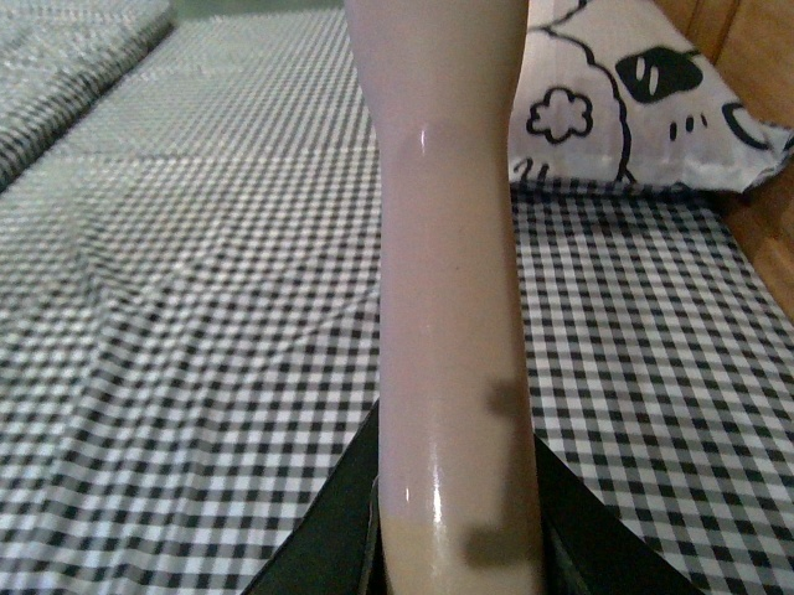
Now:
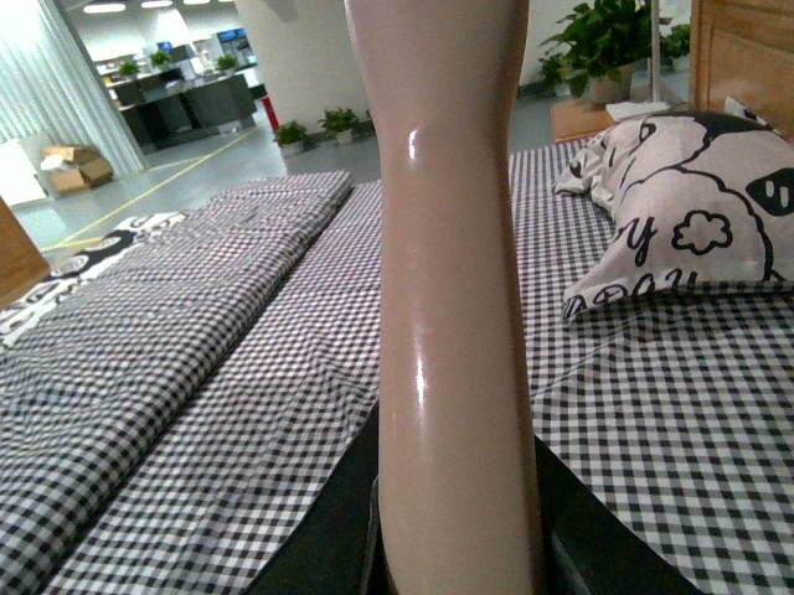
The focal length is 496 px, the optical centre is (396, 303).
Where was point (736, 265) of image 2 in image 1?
[590, 160]
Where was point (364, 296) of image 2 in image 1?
[162, 166]
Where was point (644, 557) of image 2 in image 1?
on the gripper
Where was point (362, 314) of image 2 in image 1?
[156, 189]
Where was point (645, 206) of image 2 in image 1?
hidden
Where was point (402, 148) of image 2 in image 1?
moved
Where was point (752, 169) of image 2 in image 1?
[626, 42]
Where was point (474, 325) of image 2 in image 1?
moved
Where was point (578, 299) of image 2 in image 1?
hidden
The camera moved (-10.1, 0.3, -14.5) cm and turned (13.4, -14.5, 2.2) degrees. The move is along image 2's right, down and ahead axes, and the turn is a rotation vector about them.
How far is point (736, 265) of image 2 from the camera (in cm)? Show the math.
Same point in image 1: (590, 160)
Lens distortion: small
With the camera's turn undone = (590, 160) rotated by (-13.4, 14.5, -2.2) degrees = (737, 258)
Shift in y = 258 - 265 = -7 px, too small to triangulate
Estimated depth ~ 65.8 cm
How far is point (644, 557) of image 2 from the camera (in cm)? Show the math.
Same point in image 1: it moves with the camera, so can't triangulate
Estimated depth ~ 6.1 cm
